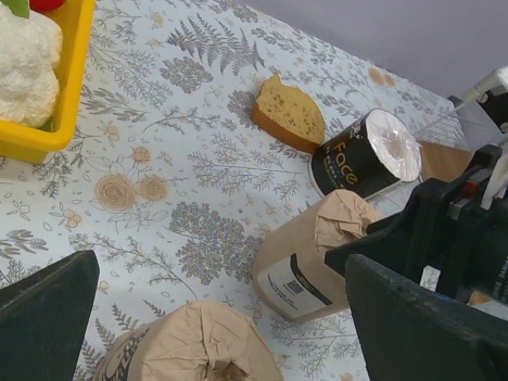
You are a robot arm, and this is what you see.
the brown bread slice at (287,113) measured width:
10.8 centimeters
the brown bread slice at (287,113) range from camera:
56.1 centimeters
